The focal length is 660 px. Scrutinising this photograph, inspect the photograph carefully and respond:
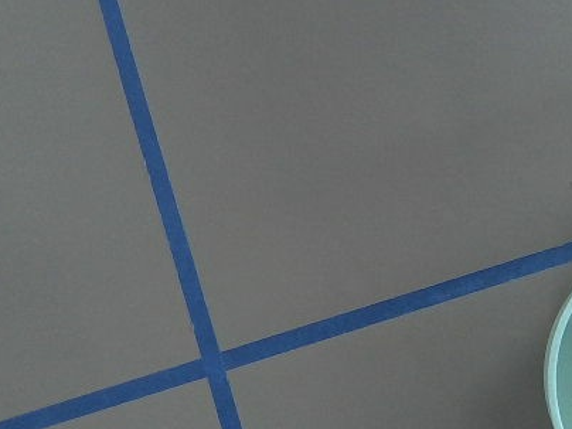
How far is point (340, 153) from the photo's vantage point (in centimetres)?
34.7

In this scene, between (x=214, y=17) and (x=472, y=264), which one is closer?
(x=472, y=264)

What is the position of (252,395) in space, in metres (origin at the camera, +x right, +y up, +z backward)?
(-0.017, -0.092, -0.336)

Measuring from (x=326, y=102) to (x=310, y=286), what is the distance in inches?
3.85

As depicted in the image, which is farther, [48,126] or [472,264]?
[48,126]

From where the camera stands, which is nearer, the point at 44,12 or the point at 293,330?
the point at 293,330

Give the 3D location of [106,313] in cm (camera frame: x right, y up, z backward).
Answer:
(-9.2, -5.1, -34.6)

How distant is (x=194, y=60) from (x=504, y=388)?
236 mm

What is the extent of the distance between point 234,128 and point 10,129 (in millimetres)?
119

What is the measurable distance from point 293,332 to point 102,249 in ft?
0.356

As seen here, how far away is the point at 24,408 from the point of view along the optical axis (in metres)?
0.344

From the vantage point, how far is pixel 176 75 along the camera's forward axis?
1.176ft

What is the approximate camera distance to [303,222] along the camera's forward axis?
344 mm

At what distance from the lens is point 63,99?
36.2 cm

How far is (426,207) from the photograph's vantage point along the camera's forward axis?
0.340 metres

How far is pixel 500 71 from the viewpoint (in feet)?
1.132

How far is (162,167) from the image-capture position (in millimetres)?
353

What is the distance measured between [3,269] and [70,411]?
81 millimetres

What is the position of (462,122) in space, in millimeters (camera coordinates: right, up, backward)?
(93, 49, -343)

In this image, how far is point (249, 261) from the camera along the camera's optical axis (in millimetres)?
344

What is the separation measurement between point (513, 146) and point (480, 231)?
0.048m
